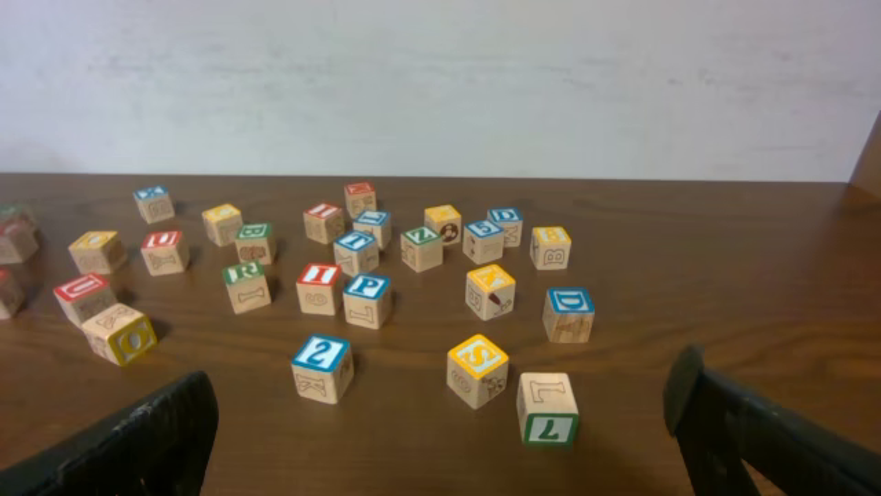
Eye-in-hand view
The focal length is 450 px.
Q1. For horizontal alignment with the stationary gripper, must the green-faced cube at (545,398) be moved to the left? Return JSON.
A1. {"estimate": true}

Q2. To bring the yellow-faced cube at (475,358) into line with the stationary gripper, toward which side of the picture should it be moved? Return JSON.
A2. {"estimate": "left"}

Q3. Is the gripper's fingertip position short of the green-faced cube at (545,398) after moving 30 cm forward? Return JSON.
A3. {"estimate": false}

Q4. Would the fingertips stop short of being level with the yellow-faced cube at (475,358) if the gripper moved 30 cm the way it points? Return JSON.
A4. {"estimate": false}

